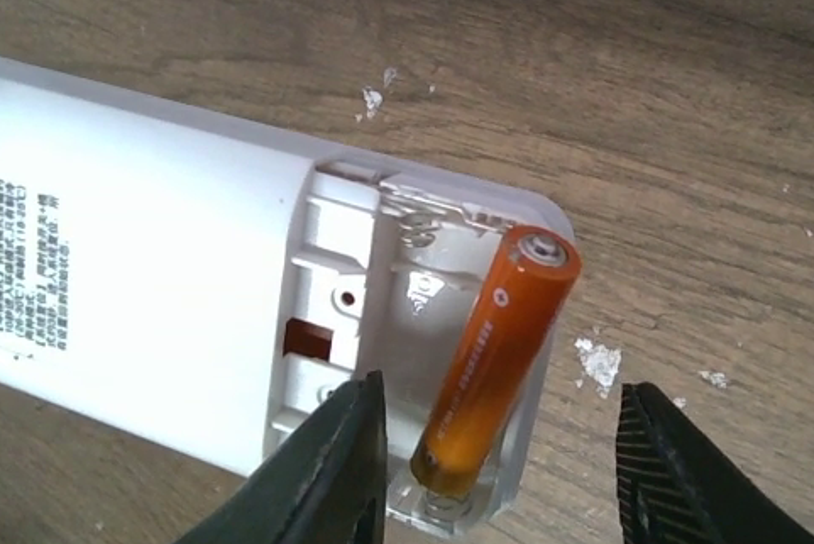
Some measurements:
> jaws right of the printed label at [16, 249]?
Yes
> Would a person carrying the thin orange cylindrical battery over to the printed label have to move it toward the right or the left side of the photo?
left
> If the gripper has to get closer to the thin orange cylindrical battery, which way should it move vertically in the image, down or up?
up
